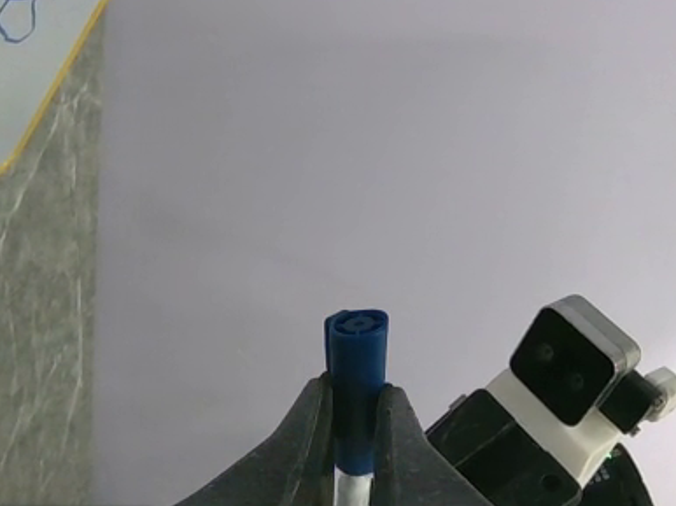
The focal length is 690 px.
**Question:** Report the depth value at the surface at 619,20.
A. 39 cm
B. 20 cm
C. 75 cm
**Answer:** C

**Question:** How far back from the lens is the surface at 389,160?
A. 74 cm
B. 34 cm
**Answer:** A

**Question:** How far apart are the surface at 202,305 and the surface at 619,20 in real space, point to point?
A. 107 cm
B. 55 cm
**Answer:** B

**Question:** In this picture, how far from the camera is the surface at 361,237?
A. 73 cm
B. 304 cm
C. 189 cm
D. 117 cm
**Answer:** A

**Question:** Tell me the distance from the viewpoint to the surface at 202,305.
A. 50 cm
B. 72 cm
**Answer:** B

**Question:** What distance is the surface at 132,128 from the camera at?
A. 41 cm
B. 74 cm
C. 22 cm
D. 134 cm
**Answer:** B

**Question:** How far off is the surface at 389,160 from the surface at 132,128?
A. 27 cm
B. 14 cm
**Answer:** A

